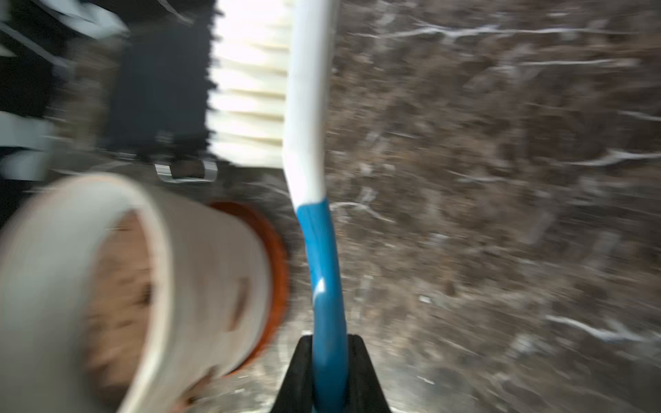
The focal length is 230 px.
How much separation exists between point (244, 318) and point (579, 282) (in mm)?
336

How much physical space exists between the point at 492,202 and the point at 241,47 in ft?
0.956

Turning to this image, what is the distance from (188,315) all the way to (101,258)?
0.520 feet

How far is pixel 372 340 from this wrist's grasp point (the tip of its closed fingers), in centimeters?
20.6

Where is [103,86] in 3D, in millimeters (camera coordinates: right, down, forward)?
(-506, -264, 523)

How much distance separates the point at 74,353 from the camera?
21.8 centimetres

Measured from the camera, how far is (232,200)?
362 millimetres

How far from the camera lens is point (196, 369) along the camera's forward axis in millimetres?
177

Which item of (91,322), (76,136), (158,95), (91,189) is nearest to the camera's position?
(91,189)

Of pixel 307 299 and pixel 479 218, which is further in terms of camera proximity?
pixel 307 299

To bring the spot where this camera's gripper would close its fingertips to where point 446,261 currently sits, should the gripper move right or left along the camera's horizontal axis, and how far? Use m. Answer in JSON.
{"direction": "right", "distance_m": 0.138}

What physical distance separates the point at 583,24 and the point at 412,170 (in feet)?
0.800

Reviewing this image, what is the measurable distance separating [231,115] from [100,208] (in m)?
0.229

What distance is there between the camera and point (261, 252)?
0.279m

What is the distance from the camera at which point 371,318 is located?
27.8 cm

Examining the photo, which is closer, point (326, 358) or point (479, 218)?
point (326, 358)

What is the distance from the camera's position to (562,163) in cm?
25.2

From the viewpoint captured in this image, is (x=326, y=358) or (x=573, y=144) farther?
(x=573, y=144)

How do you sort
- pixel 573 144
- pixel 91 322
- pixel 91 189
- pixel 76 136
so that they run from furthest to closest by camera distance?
1. pixel 76 136
2. pixel 573 144
3. pixel 91 322
4. pixel 91 189

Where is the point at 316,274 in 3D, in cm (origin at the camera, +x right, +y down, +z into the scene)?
(-0.3, 1.8, 7.2)

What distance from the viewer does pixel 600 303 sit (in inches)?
8.85

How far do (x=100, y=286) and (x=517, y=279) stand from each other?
0.433 metres

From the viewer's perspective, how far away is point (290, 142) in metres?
0.072

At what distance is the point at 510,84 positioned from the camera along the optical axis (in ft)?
0.915

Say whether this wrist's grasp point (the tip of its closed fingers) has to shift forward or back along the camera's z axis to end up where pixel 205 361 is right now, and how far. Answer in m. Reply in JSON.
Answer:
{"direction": "forward", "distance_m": 0.091}

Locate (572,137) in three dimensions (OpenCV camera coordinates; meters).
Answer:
(0.267, -0.075, 0.252)

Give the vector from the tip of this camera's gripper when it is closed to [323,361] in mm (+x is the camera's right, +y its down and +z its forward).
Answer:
(-2, -10, -27)
